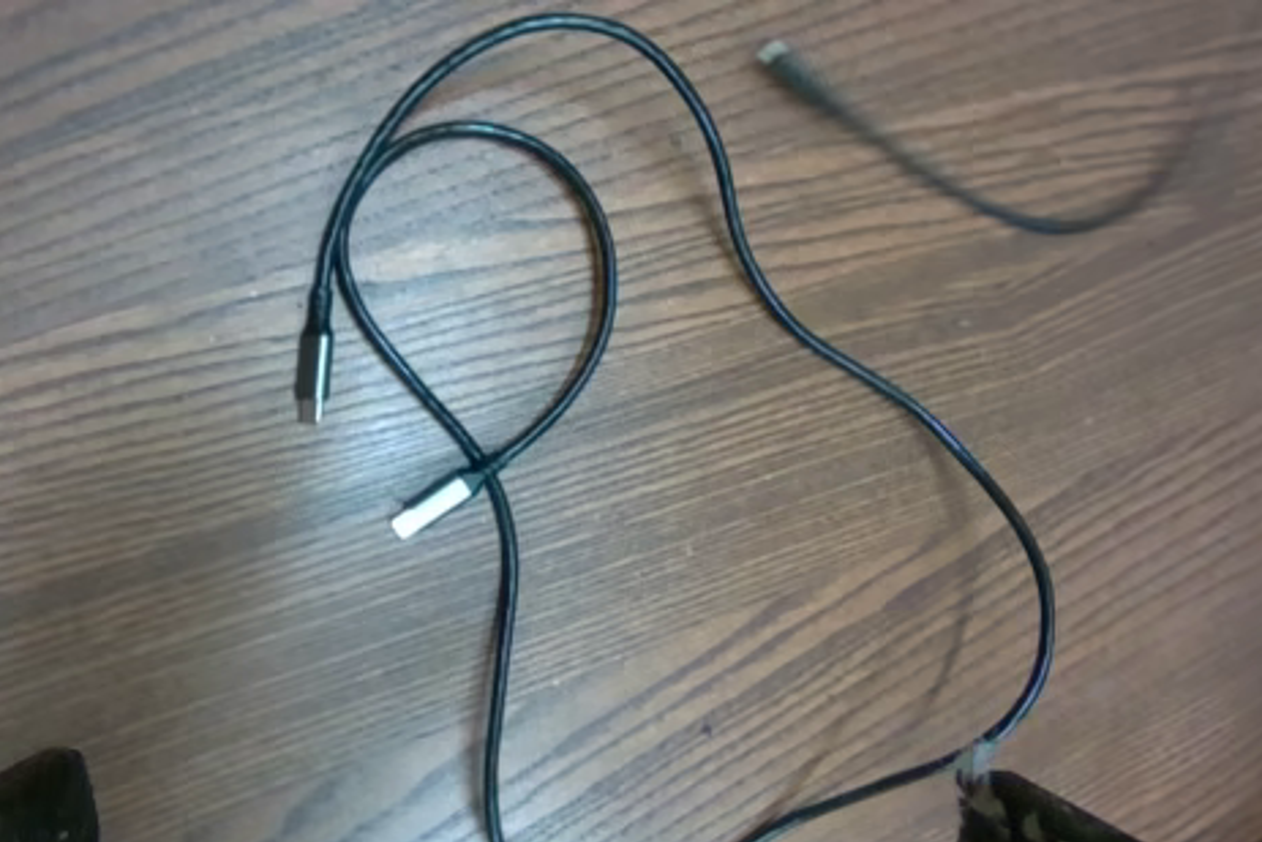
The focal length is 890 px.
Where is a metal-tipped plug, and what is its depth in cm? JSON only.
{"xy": [432, 505], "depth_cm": 29.7}
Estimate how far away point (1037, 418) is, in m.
0.37
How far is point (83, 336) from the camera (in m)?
0.27
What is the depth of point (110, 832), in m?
0.28
